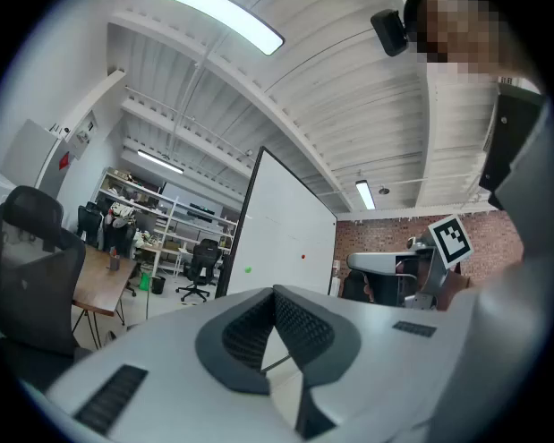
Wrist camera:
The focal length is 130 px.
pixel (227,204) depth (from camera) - 5.66 m
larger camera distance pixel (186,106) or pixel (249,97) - pixel (186,106)
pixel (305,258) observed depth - 1.18 m
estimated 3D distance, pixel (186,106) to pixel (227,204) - 4.17 m
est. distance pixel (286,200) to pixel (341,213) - 4.49 m
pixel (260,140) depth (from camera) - 2.58 m
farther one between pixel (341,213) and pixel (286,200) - pixel (341,213)
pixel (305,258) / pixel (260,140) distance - 2.55 m
